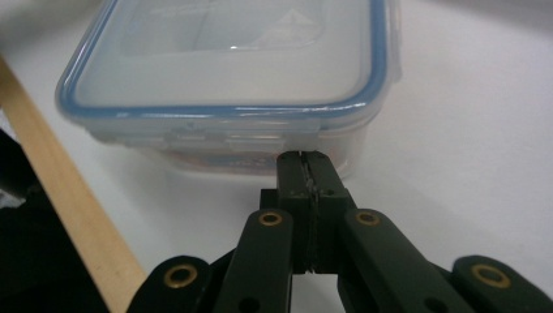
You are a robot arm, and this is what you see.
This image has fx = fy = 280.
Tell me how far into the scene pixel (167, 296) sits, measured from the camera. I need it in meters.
0.050
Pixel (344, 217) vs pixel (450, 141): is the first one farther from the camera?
no
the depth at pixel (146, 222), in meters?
0.156
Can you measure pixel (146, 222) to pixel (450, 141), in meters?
0.166
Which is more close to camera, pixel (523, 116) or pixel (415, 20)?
pixel (523, 116)
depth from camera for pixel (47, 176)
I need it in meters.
0.184
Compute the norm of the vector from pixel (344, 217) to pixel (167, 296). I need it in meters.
0.044
